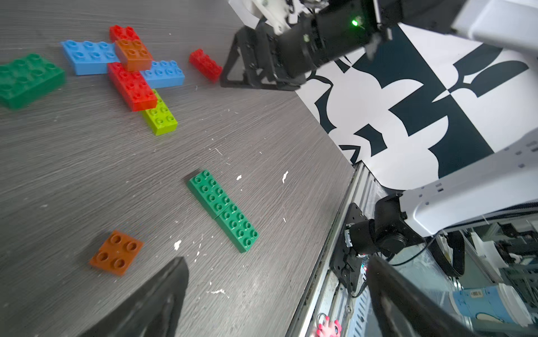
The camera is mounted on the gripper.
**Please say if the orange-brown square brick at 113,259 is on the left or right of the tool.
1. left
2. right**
1. left

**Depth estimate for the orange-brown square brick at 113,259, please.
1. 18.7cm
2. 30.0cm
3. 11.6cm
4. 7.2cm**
1. 18.7cm

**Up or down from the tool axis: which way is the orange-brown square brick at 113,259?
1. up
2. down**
2. down

